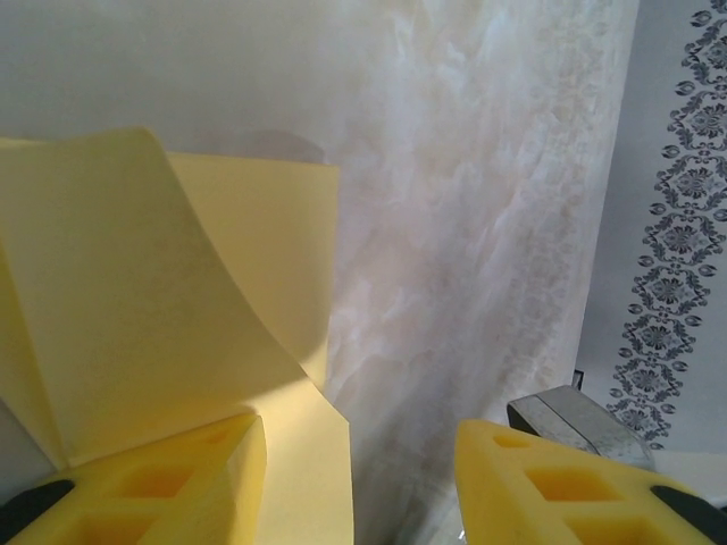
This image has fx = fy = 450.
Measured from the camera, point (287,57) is 8.8 centimeters away.
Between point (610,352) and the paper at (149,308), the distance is 58.8 centimeters.
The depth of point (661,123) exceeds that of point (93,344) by 37.2 centimeters.
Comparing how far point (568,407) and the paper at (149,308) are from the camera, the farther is point (568,407).
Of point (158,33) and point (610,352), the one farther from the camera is point (610,352).
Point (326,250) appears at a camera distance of 10.8 centimeters.
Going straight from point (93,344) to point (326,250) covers 5.5 centimeters.
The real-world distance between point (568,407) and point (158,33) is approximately 14.2 centimeters.
